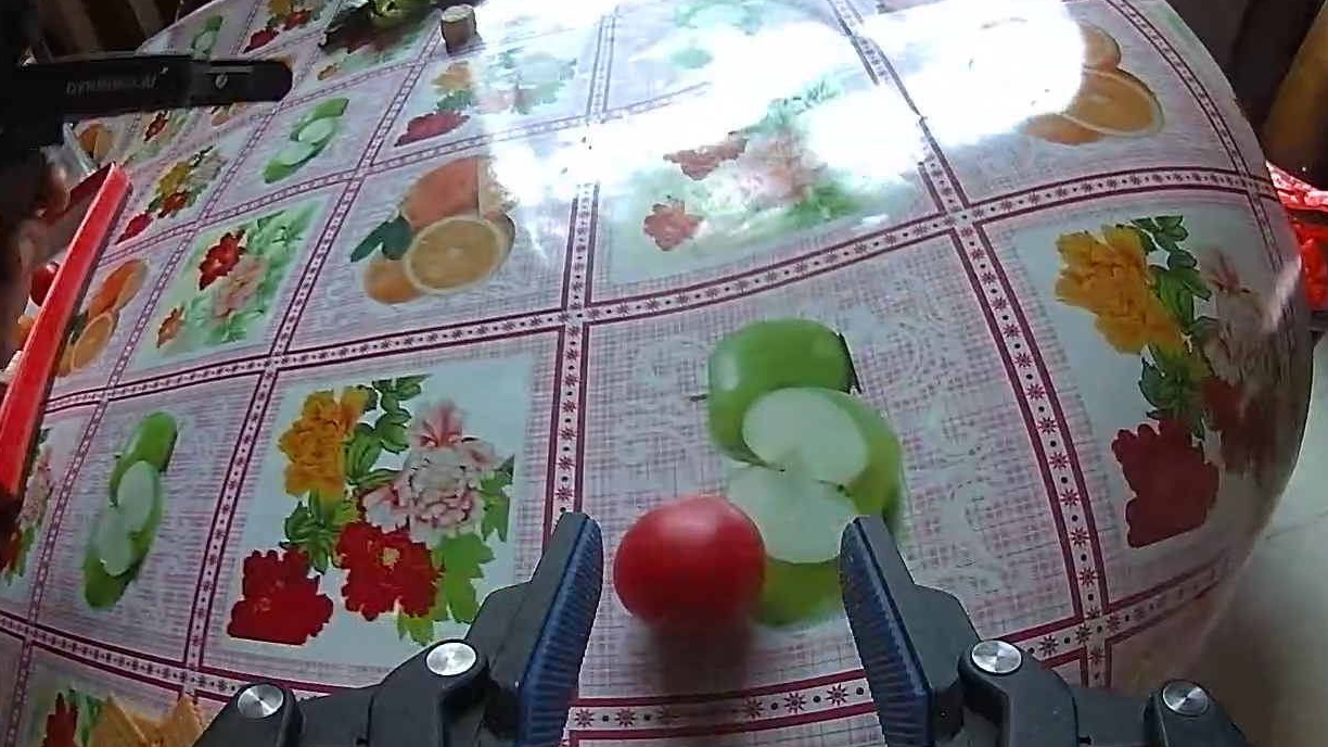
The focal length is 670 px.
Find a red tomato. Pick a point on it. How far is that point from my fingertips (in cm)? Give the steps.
Where the fingertips would meet: pixel (720, 542), depth ≈ 12.9 cm
Red tomato: pixel (690, 565), depth ≈ 13.2 cm
Forward = object depth - fingertip depth = 13.2 - 12.9 = 0.3 cm
Right of the fingertips ≈ -0.6 cm
Down from the fingertips ≈ 0.6 cm
Distance = √(forward² + right² + down²) = √(0.3² + (-0.6)² + 0.6²) = 0.9 cm
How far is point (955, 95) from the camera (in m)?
0.224
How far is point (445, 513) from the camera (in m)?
0.172
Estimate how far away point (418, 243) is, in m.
0.247
